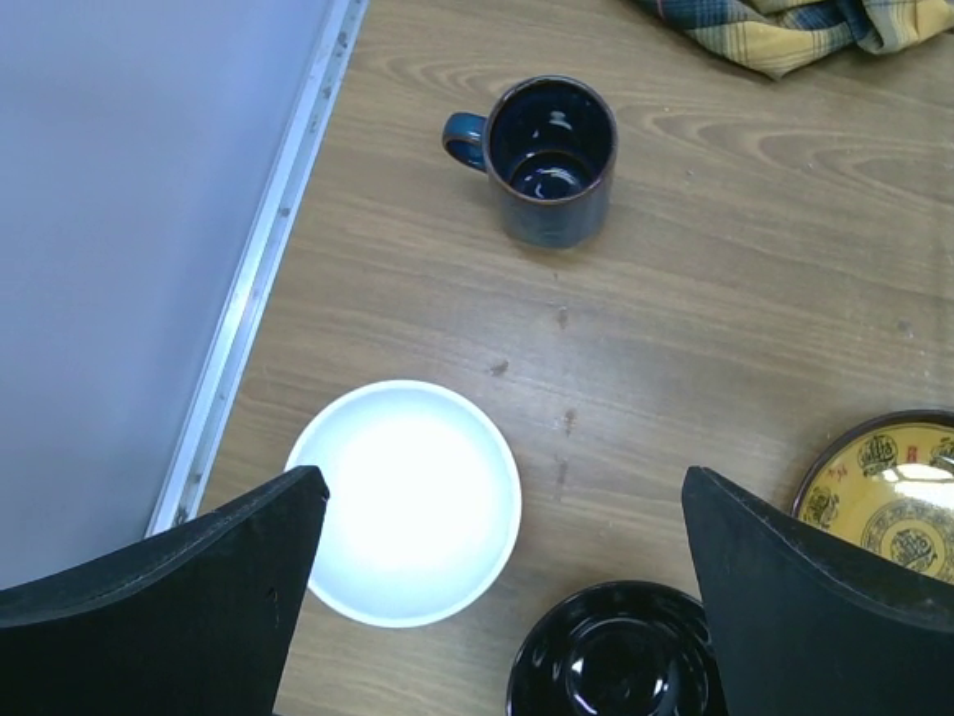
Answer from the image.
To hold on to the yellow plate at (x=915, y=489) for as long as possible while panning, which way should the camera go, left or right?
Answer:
right
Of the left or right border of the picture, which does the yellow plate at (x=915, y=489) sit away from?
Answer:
left
